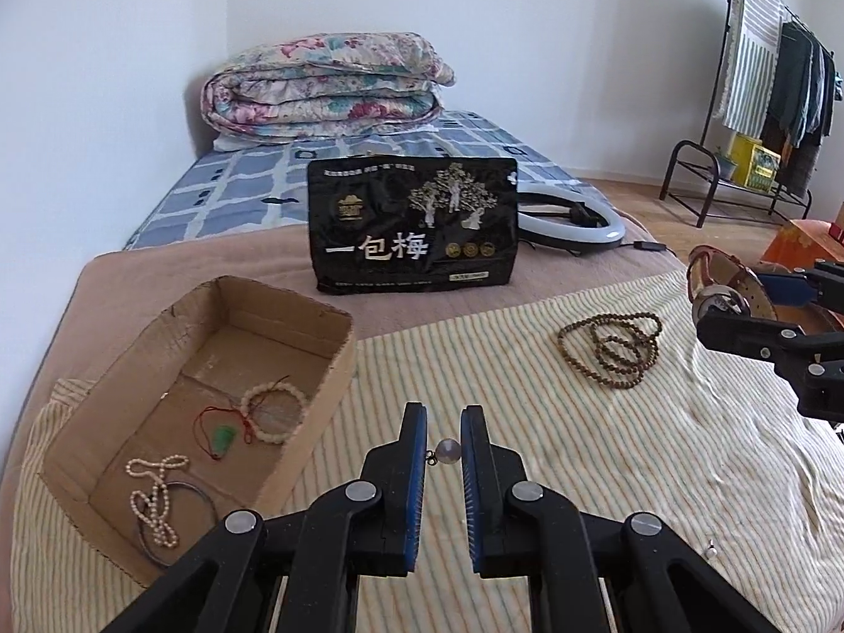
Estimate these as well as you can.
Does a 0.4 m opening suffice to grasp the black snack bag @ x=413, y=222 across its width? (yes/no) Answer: Yes
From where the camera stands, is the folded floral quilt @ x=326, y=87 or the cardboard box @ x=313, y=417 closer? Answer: The cardboard box is closest.
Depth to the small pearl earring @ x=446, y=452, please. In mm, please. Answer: 127 mm, roughly.
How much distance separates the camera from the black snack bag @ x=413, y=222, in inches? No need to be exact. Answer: Roughly 17 in from the viewpoint.
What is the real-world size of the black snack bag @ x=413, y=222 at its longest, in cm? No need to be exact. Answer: Roughly 23 cm.
